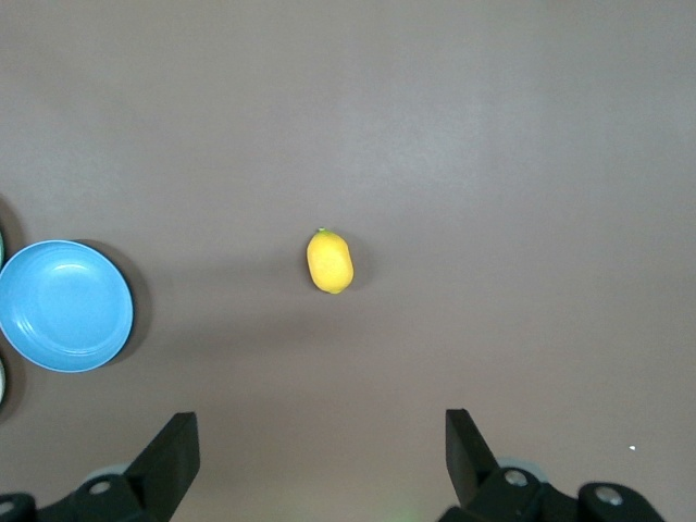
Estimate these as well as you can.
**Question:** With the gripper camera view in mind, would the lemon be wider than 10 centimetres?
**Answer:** No

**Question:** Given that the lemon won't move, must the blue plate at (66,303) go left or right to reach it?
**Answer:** Right

